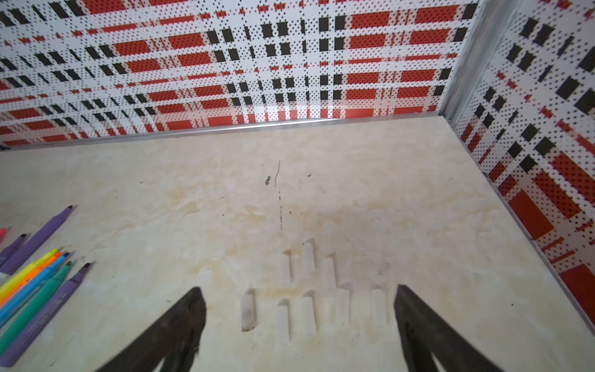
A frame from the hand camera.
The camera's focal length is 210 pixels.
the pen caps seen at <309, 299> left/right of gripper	Right.
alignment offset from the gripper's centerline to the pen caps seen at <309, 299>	1.1 cm to the right, 15.9 cm down.
